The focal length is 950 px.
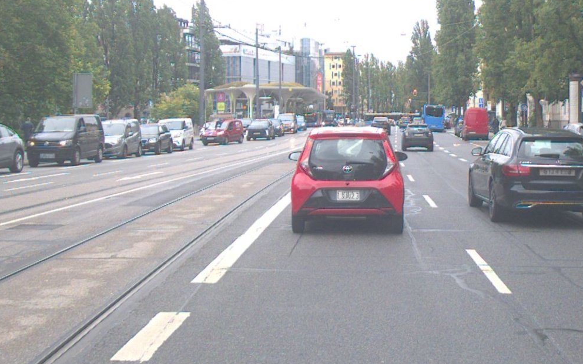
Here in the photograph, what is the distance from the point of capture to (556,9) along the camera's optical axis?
1979 inches

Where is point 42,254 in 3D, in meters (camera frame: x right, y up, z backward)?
(-2.93, -0.81, -11.60)

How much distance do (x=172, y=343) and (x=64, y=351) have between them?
2.37ft

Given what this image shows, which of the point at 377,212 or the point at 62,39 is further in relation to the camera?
the point at 62,39

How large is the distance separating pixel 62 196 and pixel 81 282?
11479mm

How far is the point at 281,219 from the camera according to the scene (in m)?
15.4

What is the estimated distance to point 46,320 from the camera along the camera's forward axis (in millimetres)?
7603

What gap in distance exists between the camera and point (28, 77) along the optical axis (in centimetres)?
6913

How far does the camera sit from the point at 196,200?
1919 cm

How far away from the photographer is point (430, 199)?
63.6 ft

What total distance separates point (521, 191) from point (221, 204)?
6608mm

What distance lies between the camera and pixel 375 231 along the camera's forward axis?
44.3 ft

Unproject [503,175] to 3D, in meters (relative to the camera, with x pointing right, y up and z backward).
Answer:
(3.11, 0.09, -13.72)

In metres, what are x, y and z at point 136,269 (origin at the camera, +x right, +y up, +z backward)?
(-1.62, -0.87, -10.22)

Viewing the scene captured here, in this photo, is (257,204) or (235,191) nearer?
(257,204)

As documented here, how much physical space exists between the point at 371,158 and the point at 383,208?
699 mm

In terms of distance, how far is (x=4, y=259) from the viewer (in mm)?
11214

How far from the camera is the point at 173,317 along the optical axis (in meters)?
7.71

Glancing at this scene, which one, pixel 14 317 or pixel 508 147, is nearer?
pixel 14 317

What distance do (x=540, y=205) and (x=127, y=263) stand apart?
20.4 feet

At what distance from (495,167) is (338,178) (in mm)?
2557

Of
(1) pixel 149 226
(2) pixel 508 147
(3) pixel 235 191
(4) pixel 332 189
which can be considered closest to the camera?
(4) pixel 332 189

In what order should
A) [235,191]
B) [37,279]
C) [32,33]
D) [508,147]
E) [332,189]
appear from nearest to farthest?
[37,279]
[332,189]
[508,147]
[235,191]
[32,33]
